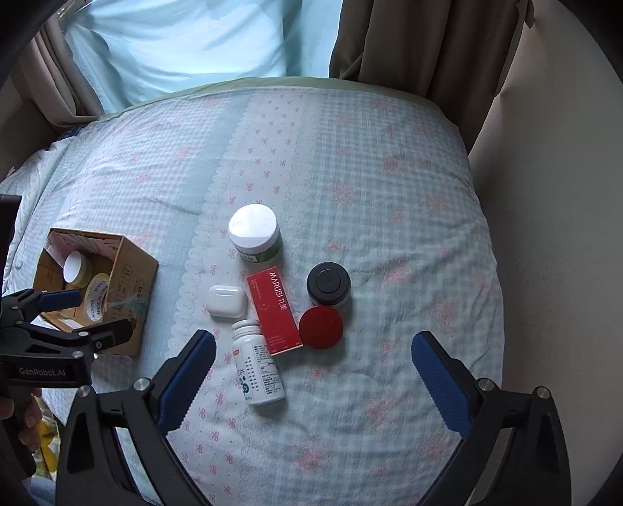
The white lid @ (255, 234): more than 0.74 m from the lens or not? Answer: No
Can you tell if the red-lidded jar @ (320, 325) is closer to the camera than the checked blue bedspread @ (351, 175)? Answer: Yes
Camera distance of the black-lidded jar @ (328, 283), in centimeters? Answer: 28.1 cm
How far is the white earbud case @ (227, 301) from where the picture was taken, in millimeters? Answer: 306 mm
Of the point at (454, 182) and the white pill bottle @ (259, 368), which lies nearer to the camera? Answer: The white pill bottle @ (259, 368)
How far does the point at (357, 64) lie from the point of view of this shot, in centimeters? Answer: 48.6 cm
